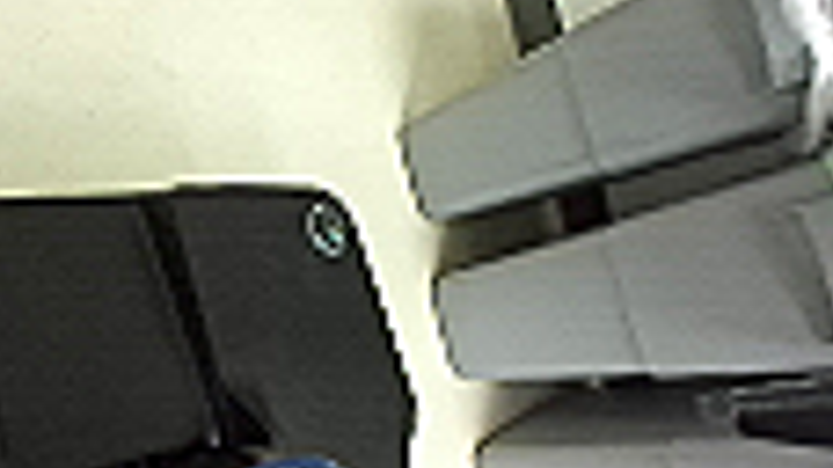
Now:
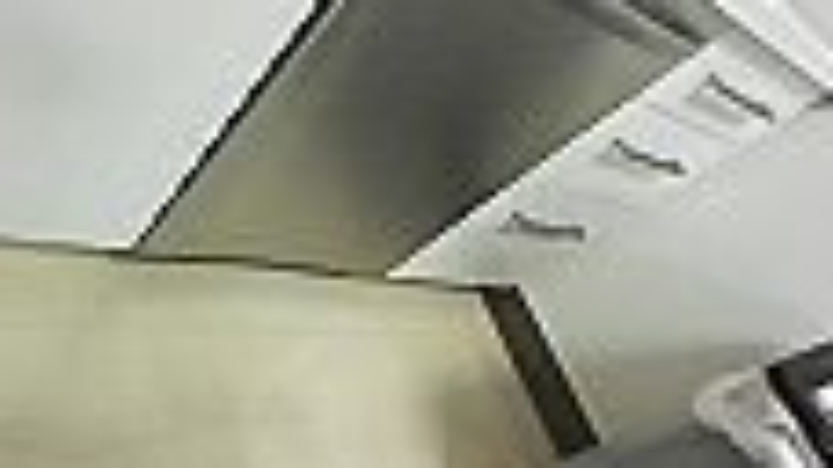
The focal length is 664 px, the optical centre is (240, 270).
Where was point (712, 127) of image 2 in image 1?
out of view
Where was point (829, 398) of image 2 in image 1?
out of view
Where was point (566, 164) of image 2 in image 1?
out of view
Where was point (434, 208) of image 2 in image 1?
out of view
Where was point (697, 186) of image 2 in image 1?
out of view
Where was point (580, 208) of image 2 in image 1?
out of view
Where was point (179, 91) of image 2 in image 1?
out of view
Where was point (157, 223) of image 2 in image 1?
out of view
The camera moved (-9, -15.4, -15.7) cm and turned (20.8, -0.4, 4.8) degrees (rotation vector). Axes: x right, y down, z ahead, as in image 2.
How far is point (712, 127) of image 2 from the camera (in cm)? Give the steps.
In image 1: out of view, so can't triangulate
Depth by eye ≈ 123.1 cm
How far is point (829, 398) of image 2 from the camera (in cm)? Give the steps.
In image 1: out of view, so can't triangulate
Depth by eye ≈ 82.2 cm
